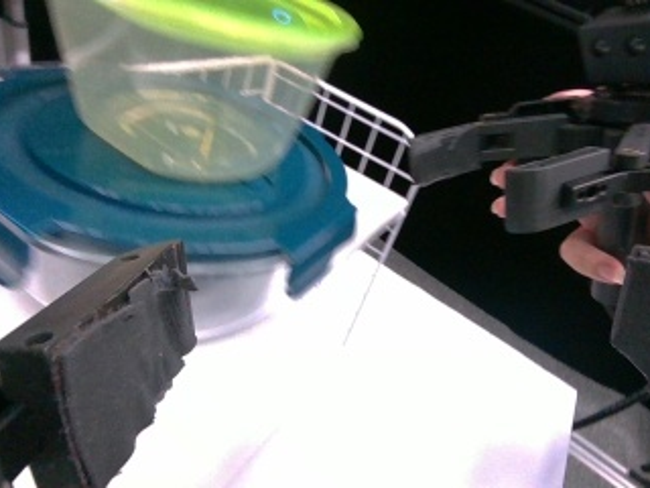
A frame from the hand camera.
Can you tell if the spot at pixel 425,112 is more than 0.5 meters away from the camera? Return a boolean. True
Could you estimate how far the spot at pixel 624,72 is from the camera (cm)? Approximately 19.1 centimeters
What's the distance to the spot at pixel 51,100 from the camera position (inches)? Approximately 7.5 inches
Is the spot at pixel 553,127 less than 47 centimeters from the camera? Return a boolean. True
